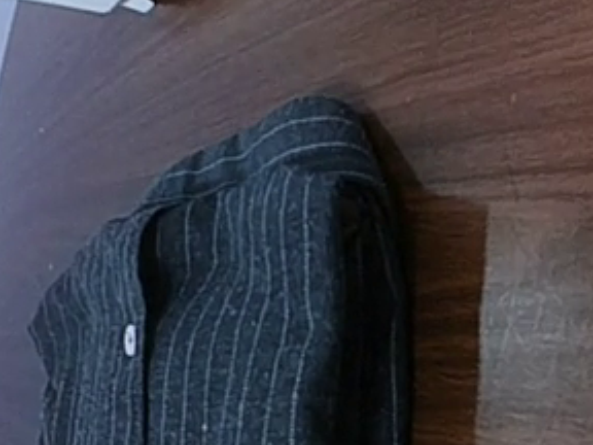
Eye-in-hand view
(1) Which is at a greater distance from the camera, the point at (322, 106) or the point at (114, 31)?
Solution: I'd go with the point at (114, 31).
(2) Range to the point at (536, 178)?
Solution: 6.7 in.
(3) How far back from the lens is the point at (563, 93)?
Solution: Approximately 6.6 in.
